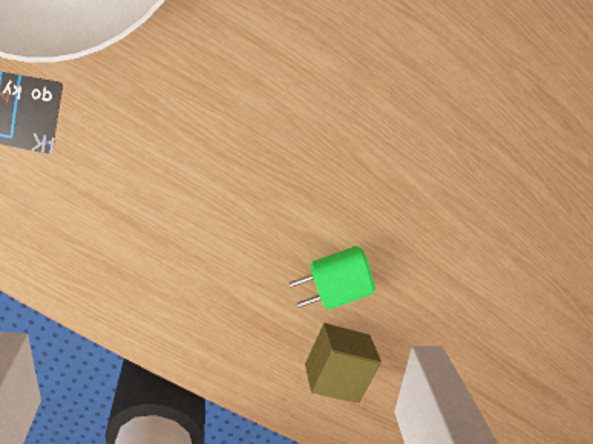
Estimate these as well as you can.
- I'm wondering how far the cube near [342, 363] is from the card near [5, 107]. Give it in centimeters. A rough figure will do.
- Around 32 cm, point to point.
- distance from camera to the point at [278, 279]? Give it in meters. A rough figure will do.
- 0.43 m from the camera.
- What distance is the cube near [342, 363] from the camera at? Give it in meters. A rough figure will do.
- Estimated at 0.42 m.
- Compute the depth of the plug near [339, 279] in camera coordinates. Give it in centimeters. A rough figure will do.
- The camera is 41 cm from the plug near [339, 279].
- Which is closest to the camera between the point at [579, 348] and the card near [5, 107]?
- The card near [5, 107] is in front.
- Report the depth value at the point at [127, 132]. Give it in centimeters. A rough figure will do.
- Close to 38 cm.
